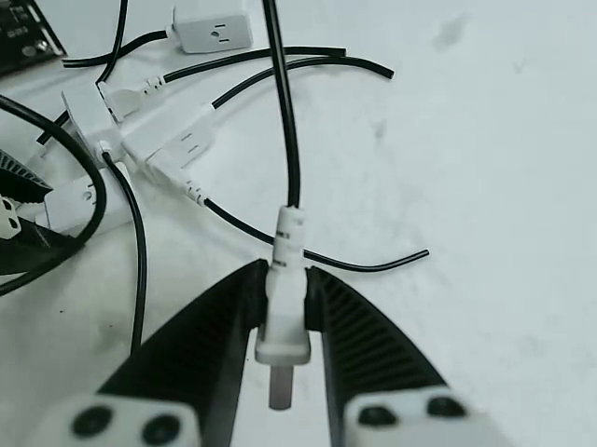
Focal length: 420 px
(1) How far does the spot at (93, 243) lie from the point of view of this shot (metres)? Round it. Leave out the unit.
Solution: 0.24
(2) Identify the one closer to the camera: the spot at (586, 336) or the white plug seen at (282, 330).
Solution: white plug seen at (282, 330)
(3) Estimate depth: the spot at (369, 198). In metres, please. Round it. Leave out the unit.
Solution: 0.24
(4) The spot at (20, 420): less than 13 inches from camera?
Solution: yep
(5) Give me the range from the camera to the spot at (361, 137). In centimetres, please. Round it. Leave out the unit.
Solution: 26
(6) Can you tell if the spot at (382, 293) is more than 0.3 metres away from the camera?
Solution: nope
